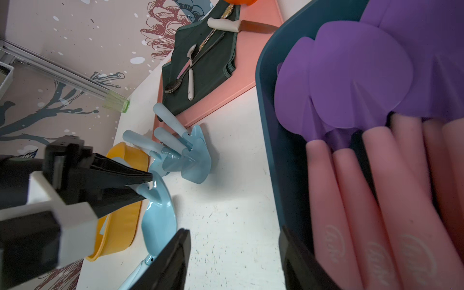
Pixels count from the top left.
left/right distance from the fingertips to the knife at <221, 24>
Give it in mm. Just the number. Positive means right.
-28

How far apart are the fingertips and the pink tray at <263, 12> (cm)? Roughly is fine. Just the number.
35

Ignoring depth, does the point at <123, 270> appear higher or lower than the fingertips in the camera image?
lower

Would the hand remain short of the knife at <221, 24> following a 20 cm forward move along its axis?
yes

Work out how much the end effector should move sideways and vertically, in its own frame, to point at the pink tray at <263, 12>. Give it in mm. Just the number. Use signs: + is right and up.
[53, 155]

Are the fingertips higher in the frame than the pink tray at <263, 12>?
no

